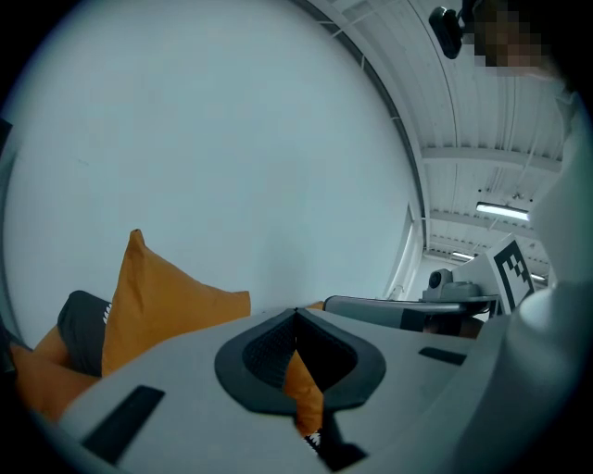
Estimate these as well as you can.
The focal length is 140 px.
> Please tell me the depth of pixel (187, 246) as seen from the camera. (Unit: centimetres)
37
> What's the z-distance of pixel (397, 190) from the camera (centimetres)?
134
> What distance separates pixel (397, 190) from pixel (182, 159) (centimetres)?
183
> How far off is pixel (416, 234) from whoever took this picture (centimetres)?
309
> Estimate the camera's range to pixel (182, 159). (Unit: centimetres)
31
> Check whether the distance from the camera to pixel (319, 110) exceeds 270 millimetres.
Yes.
